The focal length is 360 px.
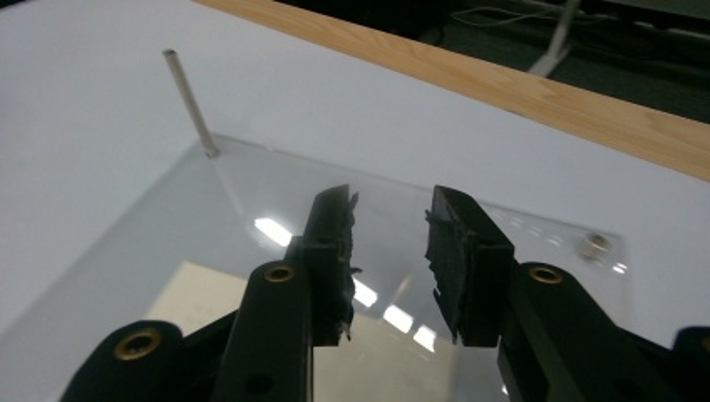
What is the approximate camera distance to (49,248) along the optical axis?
0.636ft

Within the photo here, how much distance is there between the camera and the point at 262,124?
0.255 meters

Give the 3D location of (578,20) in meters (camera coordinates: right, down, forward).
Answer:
(1.039, -0.836, 1.664)

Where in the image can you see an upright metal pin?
(188,103)

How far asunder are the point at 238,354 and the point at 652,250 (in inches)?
8.00

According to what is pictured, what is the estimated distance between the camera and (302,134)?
0.805ft

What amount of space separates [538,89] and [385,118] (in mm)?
143

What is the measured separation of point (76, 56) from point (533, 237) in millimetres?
414

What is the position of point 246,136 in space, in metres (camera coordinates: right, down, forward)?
(-0.073, -0.045, 0.247)

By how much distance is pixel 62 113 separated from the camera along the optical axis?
0.910 ft

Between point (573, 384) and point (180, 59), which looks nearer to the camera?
point (573, 384)

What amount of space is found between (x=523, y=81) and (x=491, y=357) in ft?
0.809

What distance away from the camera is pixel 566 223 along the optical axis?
0.188m

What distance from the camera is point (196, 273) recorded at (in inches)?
7.09

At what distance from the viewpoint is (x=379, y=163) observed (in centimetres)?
22.4

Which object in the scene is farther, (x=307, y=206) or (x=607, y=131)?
(x=607, y=131)

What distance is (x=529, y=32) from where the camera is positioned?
5.360ft

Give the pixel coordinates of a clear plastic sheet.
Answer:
[252,201]

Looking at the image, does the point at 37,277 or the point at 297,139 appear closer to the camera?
the point at 37,277
